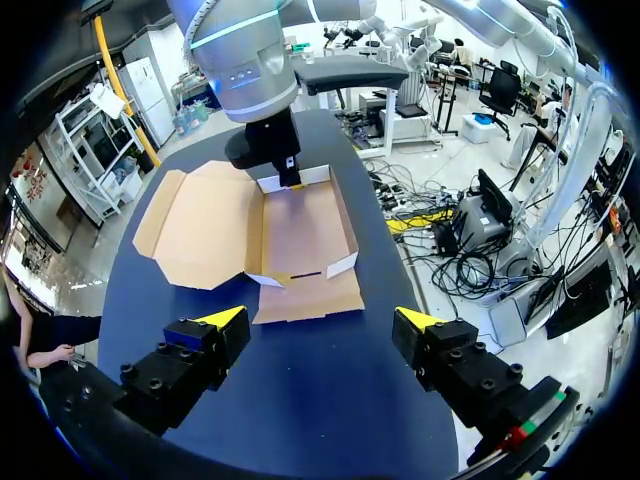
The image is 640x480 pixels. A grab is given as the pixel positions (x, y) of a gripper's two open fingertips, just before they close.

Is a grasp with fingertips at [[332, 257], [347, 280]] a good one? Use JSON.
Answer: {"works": true}

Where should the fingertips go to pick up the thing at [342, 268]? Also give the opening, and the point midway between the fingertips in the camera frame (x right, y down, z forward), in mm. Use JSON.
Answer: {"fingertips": [[336, 259], [345, 277]], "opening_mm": 29, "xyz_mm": [26, 46, 286]}

